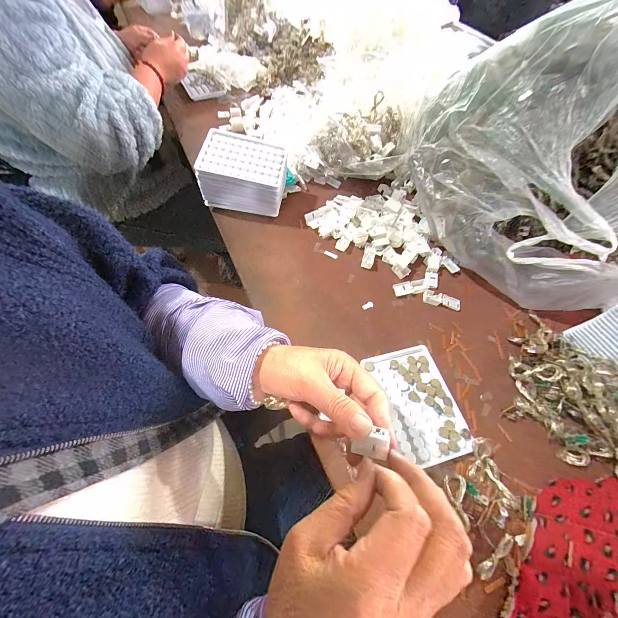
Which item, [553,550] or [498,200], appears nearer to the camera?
[553,550]

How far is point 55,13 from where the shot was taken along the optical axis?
45.5 cm

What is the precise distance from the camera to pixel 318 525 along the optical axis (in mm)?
171

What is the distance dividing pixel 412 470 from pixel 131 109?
2.389 feet

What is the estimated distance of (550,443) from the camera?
0.32m

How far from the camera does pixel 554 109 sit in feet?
1.16

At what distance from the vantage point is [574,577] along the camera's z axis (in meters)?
0.26

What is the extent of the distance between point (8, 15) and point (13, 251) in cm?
50.1

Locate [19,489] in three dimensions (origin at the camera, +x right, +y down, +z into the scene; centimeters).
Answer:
(-15.8, 9.8, 15.2)

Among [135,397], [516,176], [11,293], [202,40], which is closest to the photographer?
[11,293]

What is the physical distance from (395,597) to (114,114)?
2.441 feet

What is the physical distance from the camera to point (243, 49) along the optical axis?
2.745 ft

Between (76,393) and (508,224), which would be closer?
(76,393)

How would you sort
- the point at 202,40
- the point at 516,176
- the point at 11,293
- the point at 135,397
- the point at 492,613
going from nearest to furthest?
the point at 11,293
the point at 135,397
the point at 492,613
the point at 516,176
the point at 202,40

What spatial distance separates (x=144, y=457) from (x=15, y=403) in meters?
0.10

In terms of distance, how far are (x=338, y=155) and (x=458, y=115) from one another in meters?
0.19

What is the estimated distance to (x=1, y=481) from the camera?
0.15m

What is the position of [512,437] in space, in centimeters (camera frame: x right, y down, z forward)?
(24.4, 15.4, 32.8)

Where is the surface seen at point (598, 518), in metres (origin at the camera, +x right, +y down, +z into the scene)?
(0.302, 0.218, 0.284)

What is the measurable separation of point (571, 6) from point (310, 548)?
0.68m

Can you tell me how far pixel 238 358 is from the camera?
0.802 feet

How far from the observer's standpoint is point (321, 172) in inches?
21.36

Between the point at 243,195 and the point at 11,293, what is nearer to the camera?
the point at 11,293
